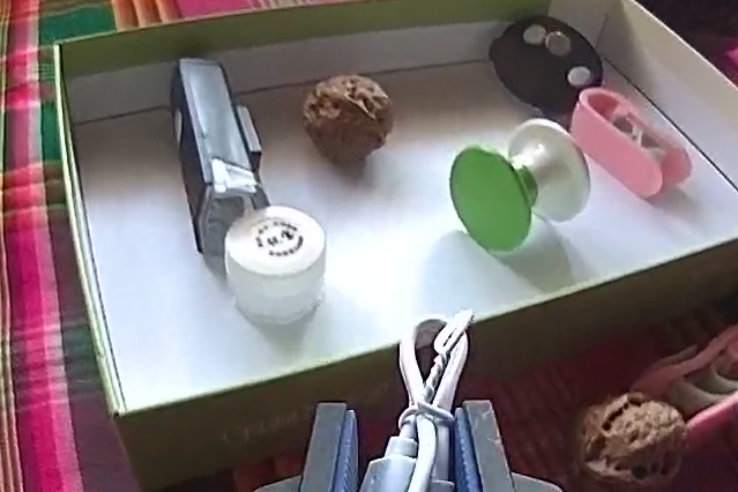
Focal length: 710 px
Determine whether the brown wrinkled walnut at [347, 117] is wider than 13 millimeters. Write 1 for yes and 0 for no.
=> 1
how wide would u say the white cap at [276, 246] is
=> 25 millimeters
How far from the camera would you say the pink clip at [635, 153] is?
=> 245 millimeters
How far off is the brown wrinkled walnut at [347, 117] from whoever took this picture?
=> 224 millimeters
